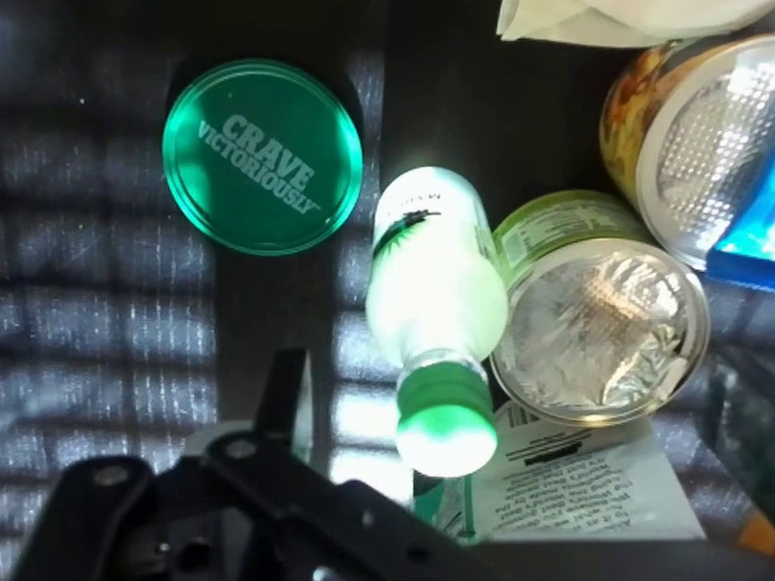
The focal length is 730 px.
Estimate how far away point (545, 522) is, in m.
0.289
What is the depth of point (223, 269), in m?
0.354
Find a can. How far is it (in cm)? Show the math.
Position in the image: (600, 351)
Endpoints: (599, 426), (602, 194)
Span in pixels = √((602 − 599)² + (426 − 194)²) = 232 px
Physical span ≈ 9.7 cm
Depth = focal length × physical span ÷ span in pixels = 730 × 9.7 ÷ 232 = 30.5 cm
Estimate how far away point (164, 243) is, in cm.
34.9
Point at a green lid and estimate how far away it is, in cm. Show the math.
Position in the image: (260, 147)
Endpoints: (164, 157), (362, 157)
Span in pixels = 362 − 164 = 198 px
Physical span ≈ 8.7 cm
Depth = focal length × physical span ÷ span in pixels = 730 × 8.7 ÷ 198 = 32.1 cm
